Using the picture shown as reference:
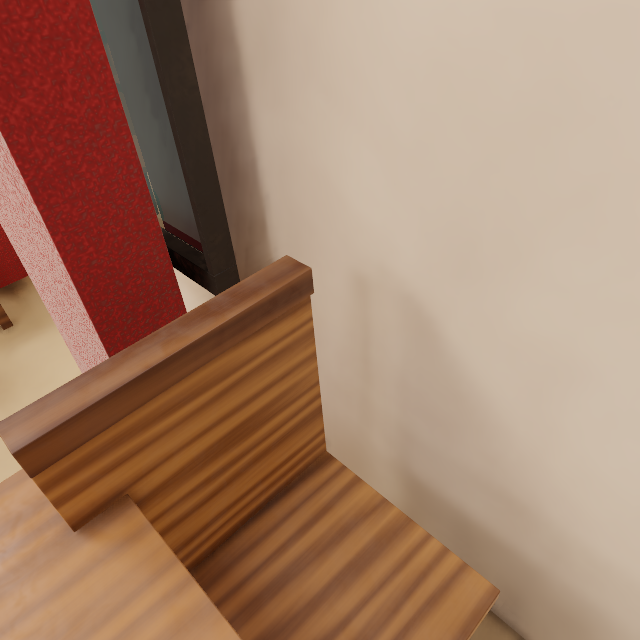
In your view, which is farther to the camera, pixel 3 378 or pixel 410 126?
pixel 3 378

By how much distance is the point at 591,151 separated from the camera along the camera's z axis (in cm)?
55.1

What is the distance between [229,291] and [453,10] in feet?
1.50

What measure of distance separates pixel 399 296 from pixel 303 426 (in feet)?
1.04

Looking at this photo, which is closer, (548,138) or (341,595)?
(548,138)

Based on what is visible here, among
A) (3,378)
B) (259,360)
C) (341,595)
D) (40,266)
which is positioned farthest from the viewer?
(3,378)

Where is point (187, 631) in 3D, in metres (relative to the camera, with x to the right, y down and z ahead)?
(-0.152, 0.357, 0.582)

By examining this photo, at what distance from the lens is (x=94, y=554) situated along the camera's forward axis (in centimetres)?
65.9

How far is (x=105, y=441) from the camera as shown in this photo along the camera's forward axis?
2.147ft

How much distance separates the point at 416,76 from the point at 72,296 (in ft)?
2.27

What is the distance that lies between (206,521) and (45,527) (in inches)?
10.93

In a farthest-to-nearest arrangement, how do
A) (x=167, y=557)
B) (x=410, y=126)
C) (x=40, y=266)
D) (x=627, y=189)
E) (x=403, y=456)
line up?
(x=403, y=456) → (x=40, y=266) → (x=410, y=126) → (x=167, y=557) → (x=627, y=189)

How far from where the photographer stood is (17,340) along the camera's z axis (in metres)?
2.19

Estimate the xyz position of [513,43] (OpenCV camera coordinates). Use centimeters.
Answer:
(21.1, -30.1, 55.3)

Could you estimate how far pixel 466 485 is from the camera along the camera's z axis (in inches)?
41.65

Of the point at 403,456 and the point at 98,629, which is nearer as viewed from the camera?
the point at 98,629

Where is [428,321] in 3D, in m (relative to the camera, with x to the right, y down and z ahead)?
(0.189, 0.003, 0.884)

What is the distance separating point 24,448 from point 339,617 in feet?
1.93

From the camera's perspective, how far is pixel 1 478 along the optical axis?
1.66 m

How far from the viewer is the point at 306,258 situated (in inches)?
41.75

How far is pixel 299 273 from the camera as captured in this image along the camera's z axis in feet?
2.55

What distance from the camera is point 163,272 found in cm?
98.1

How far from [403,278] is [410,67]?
1.102 ft
